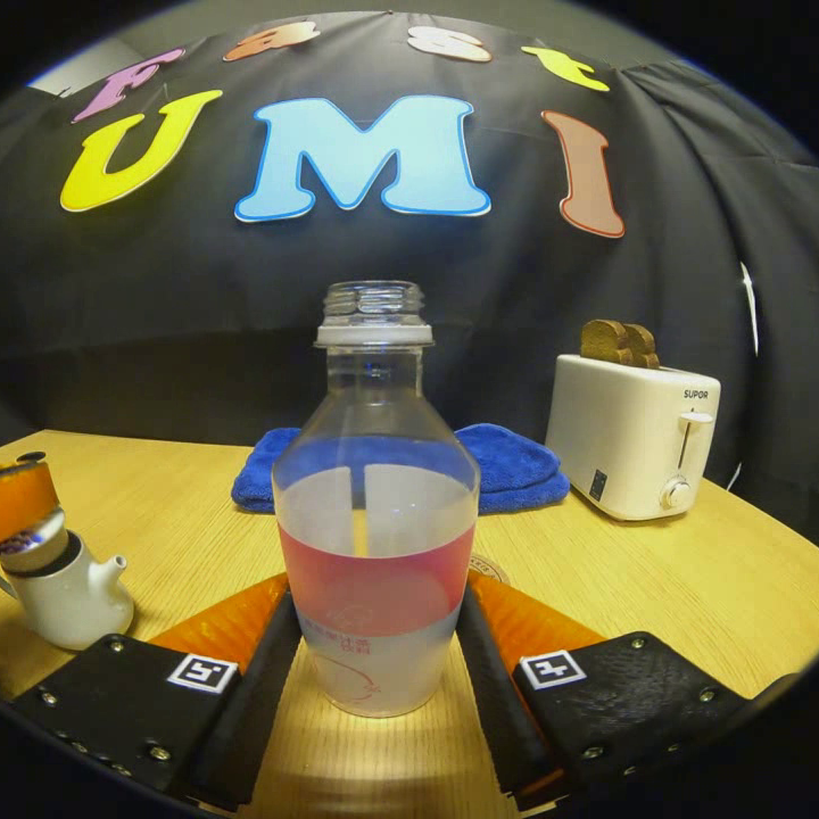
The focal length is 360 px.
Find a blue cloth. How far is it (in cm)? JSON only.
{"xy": [521, 479], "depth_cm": 33.0}
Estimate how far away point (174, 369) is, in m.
0.462
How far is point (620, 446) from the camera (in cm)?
27.3
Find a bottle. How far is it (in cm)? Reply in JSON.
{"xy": [374, 473], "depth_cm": 8.0}
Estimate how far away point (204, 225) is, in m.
0.399
